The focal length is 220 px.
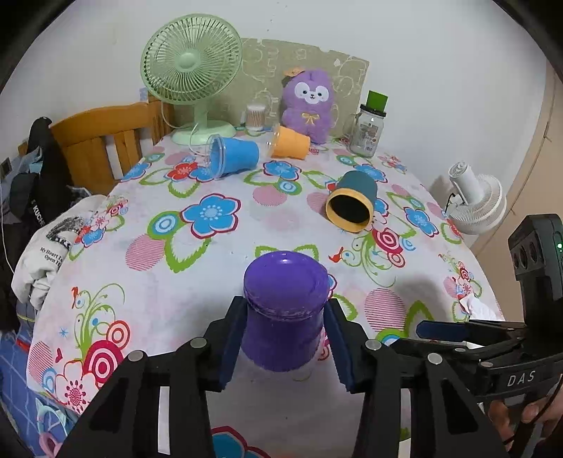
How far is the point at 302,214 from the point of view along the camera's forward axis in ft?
1.024

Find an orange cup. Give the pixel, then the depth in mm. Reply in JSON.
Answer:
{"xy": [290, 143], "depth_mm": 403}

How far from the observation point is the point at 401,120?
0.569 m

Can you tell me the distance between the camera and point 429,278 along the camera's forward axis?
25.7cm

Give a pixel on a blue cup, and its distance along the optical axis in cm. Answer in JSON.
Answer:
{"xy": [232, 157], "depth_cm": 32.9}

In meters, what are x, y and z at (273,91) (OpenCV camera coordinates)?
(-0.027, -0.448, 0.512)

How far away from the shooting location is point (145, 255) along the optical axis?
22.3cm

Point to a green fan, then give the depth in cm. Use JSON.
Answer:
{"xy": [192, 74], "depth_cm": 30.0}

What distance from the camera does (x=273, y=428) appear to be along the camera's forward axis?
4.97 inches

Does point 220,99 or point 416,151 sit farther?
point 416,151

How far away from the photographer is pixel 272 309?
0.112 m

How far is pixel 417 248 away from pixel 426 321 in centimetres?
16.1

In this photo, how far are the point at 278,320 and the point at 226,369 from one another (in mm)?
48

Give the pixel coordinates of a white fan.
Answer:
(475, 201)

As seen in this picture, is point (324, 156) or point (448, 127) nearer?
point (324, 156)

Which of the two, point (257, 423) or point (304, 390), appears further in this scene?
point (304, 390)

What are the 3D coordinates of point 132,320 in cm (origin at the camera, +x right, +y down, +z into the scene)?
(-15.0, 7.4, 16.8)

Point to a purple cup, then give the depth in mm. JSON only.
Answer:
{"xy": [285, 310], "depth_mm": 112}

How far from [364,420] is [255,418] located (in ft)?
0.424

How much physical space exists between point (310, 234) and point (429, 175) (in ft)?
2.550

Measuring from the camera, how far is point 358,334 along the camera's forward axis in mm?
87

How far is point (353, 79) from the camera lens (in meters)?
0.480
